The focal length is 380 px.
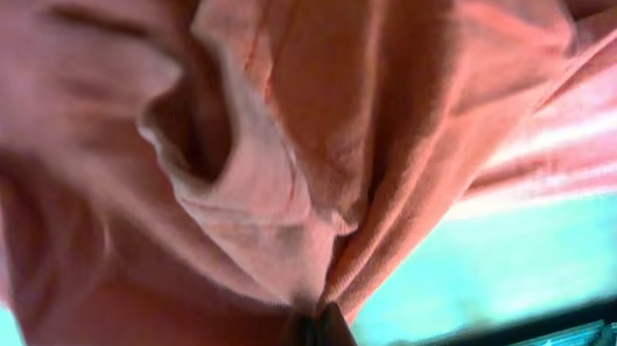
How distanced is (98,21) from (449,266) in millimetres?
269

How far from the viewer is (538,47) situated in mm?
181

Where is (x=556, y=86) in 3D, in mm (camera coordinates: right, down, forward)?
(131, -45, 196)

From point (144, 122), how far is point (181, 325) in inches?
4.71

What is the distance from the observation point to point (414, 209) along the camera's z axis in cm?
19.5

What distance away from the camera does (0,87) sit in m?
0.15

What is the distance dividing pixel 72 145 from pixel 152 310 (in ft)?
0.33

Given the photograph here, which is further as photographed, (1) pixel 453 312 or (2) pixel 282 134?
(1) pixel 453 312

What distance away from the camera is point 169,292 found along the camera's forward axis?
0.686 ft

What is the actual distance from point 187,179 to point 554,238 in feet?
0.95

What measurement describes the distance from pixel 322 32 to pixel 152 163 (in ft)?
0.32

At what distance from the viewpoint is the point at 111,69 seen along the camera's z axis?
15.4 cm

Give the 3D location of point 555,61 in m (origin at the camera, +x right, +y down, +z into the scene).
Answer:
(0.124, -0.056, 0.186)

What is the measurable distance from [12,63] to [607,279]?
487 millimetres

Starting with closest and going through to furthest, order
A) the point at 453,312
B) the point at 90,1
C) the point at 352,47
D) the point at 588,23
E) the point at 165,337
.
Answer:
the point at 90,1, the point at 352,47, the point at 588,23, the point at 165,337, the point at 453,312

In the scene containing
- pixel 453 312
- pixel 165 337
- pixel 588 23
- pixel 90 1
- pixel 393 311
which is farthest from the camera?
pixel 453 312

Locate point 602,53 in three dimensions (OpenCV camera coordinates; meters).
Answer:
(0.152, -0.062, 0.192)

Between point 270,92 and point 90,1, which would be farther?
point 270,92

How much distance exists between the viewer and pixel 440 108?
0.17 meters

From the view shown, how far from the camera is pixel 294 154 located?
0.568 feet

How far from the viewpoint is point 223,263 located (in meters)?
0.20

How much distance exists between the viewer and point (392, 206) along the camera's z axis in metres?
0.18

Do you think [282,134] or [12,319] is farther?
[12,319]
